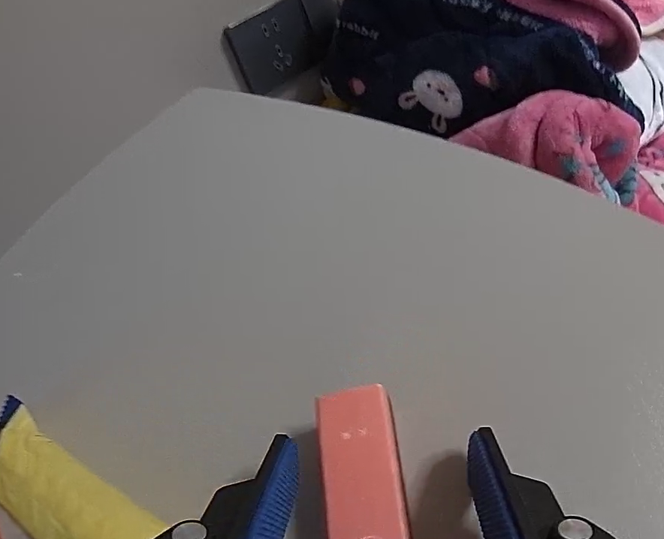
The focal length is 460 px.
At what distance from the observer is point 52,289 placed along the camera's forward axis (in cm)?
25.0

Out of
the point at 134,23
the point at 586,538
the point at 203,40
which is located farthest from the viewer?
the point at 203,40

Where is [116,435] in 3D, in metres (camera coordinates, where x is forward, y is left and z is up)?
(0.162, 0.088, -0.063)

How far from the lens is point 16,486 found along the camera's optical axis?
141 mm

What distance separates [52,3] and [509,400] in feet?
1.291

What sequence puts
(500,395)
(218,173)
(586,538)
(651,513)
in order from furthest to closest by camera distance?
(218,173)
(500,395)
(651,513)
(586,538)

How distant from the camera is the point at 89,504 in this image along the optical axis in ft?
0.397

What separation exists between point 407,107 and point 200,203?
0.188 metres

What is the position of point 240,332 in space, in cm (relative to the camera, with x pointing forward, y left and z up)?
(17.7, 3.6, -2.4)

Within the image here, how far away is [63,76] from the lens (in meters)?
0.299

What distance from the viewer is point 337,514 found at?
0.102m

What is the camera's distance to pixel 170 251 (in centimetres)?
22.8

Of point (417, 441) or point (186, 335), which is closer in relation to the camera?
point (417, 441)

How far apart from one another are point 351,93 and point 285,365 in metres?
0.308

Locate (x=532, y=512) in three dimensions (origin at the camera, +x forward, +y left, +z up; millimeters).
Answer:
(72, -37, -45)

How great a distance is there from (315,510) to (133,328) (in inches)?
4.91

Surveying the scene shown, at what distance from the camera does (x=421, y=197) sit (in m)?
0.196

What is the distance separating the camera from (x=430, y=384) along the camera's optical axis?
13.8 centimetres

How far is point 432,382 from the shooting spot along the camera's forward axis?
0.454ft

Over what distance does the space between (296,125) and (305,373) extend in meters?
0.172

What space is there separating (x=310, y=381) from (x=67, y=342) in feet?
0.474

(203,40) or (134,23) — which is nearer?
(134,23)

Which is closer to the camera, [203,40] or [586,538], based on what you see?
[586,538]
